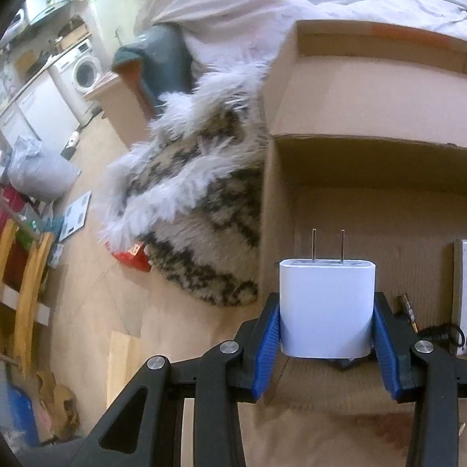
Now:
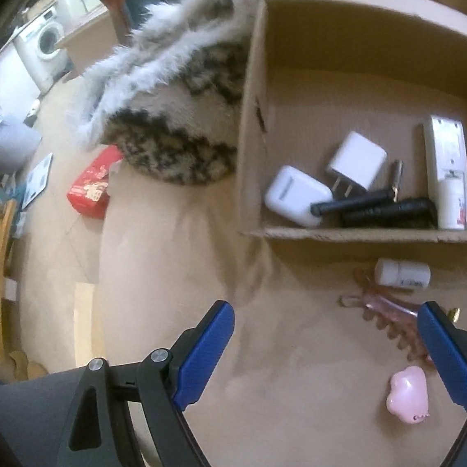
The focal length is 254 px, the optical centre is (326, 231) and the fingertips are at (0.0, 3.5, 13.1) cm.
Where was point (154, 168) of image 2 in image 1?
[186, 286]
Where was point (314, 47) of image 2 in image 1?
[336, 172]
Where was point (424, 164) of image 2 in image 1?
[450, 289]
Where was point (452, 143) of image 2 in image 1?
out of view
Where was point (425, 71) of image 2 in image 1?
[458, 184]
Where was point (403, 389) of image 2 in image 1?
out of view
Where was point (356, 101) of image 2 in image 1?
[384, 224]
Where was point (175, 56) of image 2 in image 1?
[192, 184]
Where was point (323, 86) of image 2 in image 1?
[349, 208]
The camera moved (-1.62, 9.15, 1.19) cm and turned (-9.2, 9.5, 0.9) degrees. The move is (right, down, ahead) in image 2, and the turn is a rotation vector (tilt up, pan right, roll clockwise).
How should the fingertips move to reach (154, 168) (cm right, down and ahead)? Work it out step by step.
Same point in image 1: (186, 286)
Lens distortion: too large to triangulate
Estimated depth ≈ 21.4 cm
Right of the camera ≈ -18.0 cm
Down from the camera ≈ -6.6 cm
Offset = (right, down, depth) - fingertips = (-18.0, -6.6, 21.4) - (0.0, 3.5, 13.1) = (-18.0, -10.1, 8.3) cm
Would closing now pinch that exact spot? no
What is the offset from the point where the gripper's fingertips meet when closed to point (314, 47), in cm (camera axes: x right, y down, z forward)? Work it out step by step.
Same point in image 1: (336, 172)
Lens distortion: too large to triangulate
Estimated depth ≈ 19.7 cm
Right of the camera ≈ -1.2 cm
Down from the camera ≈ -17.7 cm
Offset = (right, down, depth) - fingertips = (-1.2, -17.7, 19.7) - (0.0, 3.5, 13.1) = (-1.2, -21.2, 6.6) cm
Would closing now pinch that exact spot? no
